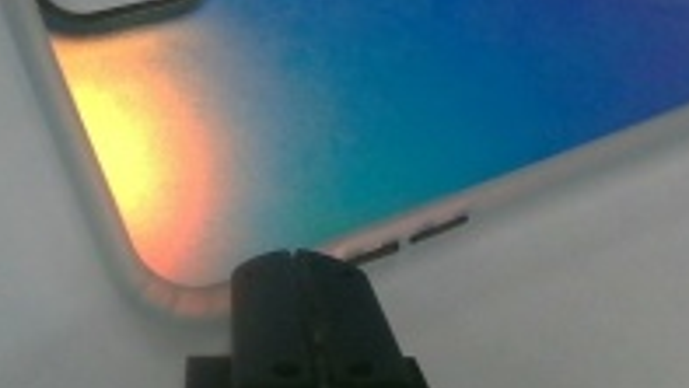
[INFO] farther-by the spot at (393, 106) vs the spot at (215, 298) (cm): 3
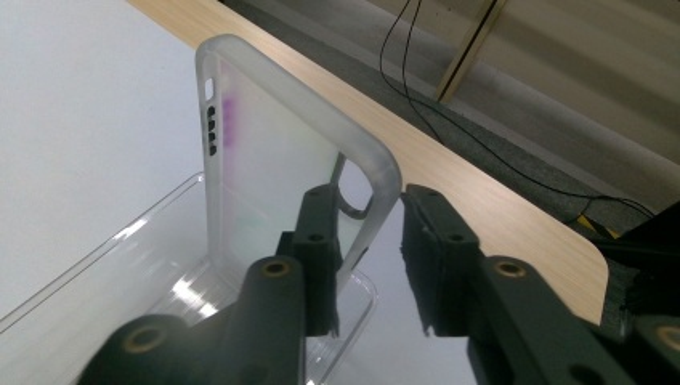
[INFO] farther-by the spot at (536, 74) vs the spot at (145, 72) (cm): 92
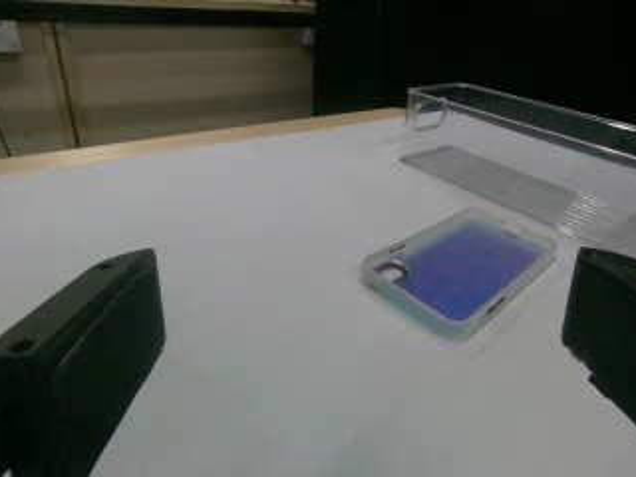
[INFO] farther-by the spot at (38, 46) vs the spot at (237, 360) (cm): 100
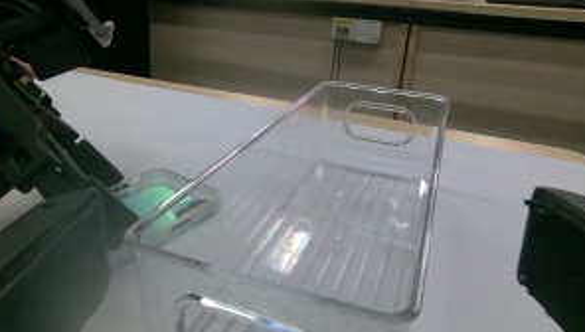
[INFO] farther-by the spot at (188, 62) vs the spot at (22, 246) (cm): 171
